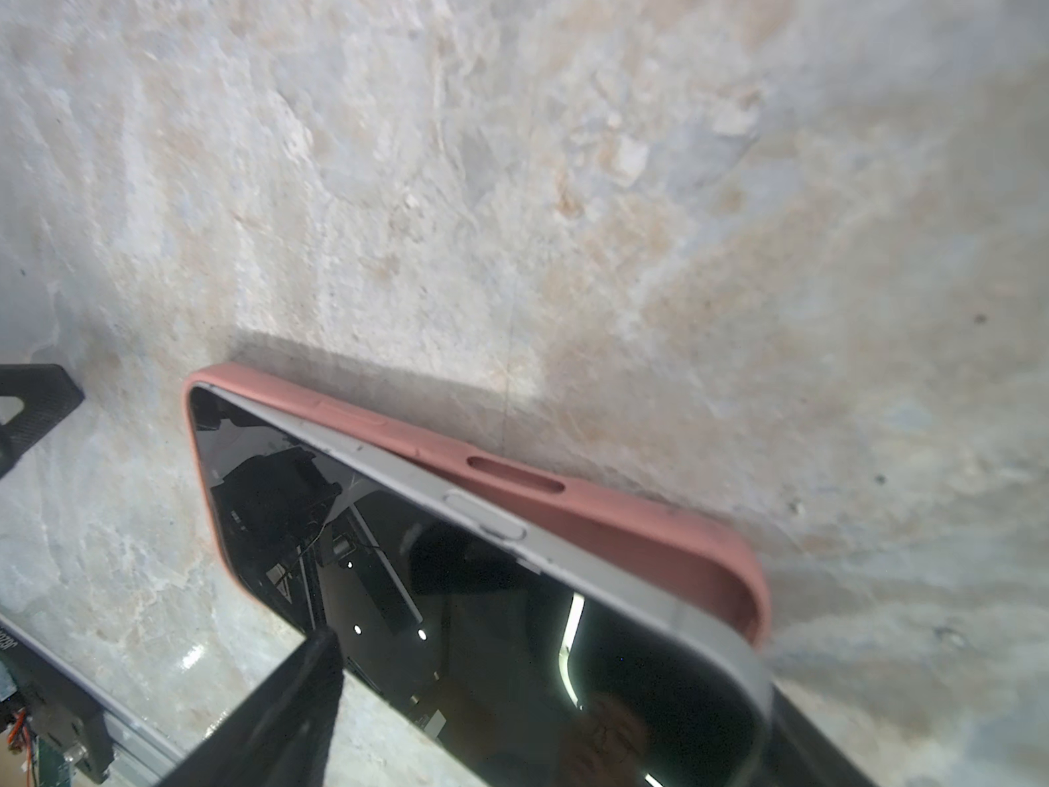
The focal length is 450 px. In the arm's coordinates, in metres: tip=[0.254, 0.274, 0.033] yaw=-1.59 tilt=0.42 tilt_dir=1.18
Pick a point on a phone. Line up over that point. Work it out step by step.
Phone: pixel (578, 684)
Spot straight below the gripper: (541, 589)
Error right in the picture ≈ 0.017 m
Error up in the picture ≈ 0.007 m (measured in the arm's xy plane; from this camera angle, the point appears below the landing spot)
Picture right, in the arm's axes = (cos(yaw), sin(yaw)) = (cos(-1.59), sin(-1.59)) = (-0.019, -1.000)
Picture up, in the arm's axes = (-sin(yaw), cos(yaw)) = (1.000, -0.019)
Move = error right * picture right + error up * picture up = 0.017 * (-0.019, -1.000) + 0.007 * (1.000, -0.019) = (0.007, -0.017) m
Goal = tip + move = (0.254, 0.274) + (0.007, -0.017) = (0.261, 0.257) m
Length of the move = sqrt(0.007^2 + (-0.017)^2) = 0.018 m
Already lined up (within 0.02 m)? 0.018 < 0.02, so yes
